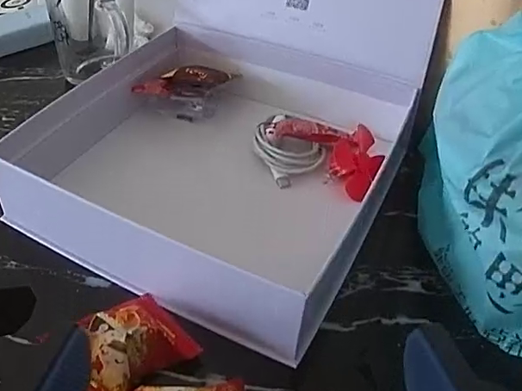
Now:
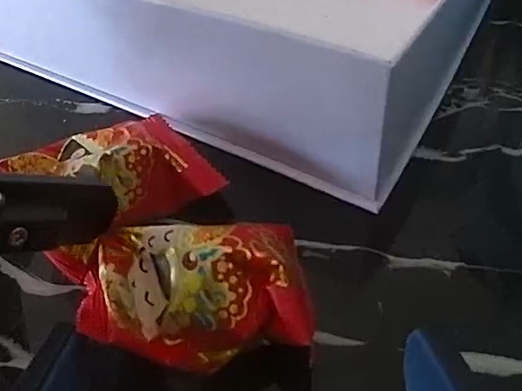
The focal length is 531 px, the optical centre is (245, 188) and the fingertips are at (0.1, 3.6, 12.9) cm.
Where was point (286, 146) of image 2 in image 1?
[236, 325]
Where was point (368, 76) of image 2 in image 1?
[291, 300]
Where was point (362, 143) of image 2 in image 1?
[287, 328]
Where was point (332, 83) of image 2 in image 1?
[268, 296]
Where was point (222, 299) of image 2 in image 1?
out of view
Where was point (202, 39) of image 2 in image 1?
[177, 254]
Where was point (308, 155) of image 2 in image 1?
[250, 331]
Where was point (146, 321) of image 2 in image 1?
out of view
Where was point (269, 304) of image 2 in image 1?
out of view
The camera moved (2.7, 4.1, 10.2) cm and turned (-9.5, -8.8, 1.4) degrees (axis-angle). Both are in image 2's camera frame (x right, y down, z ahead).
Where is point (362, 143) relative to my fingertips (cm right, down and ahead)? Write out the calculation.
Same point in image 1: (287, 328)
Lens distortion: too large to triangulate
Depth by eye ≈ 15.5 cm
Right of the camera = (x − centre x) × depth / focal length = (362 − 245) × 15.5 / 531 = 3.4 cm
Down from the camera = (y − centre y) × depth / focal length = (143 − 188) × 15.5 / 531 = -1.3 cm
Offset = (right, down, depth) − fingertips = (3.4, -1.3, 15.5) − (0.1, 3.6, 12.9) = (3.3, -4.9, 2.6) cm
Between the fingers? no
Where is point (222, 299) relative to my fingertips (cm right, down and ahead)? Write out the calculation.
Same point in image 1: out of view, so can't triangulate
Depth by eye ≈ 12.5 cm
Right of the camera = (x − centre x) × depth / focal length = (222 − 245) × 12.5 / 531 = -0.5 cm
Down from the camera = (y − centre y) × depth / focal length = (299 − 188) × 12.5 / 531 = 2.6 cm
Offset = (right, down, depth) − fingertips = (-0.5, 2.6, 12.5) − (0.1, 3.6, 12.9) = (-0.6, -1.0, -0.4) cm
Between the fingers? maybe
